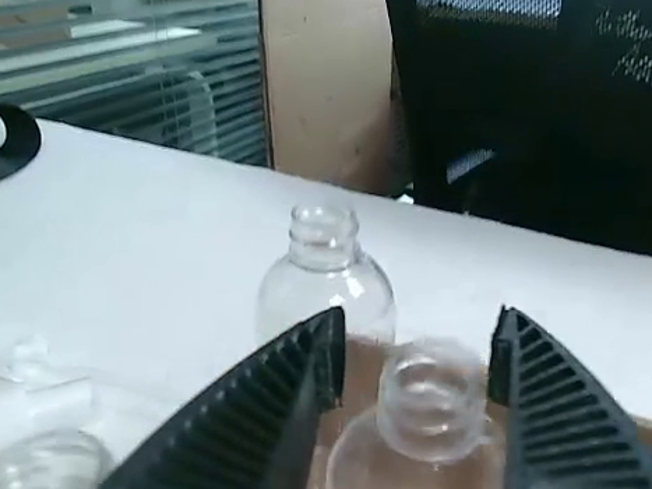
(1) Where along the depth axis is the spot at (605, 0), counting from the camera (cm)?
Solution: 39.8 cm.
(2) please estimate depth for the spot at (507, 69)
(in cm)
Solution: 47.1 cm.
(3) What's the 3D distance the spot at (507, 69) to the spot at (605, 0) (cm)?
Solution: 8.9 cm.
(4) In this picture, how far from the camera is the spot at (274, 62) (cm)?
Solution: 107.7 cm.
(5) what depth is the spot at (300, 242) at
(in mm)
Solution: 177 mm.
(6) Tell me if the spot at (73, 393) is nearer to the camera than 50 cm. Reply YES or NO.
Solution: YES.
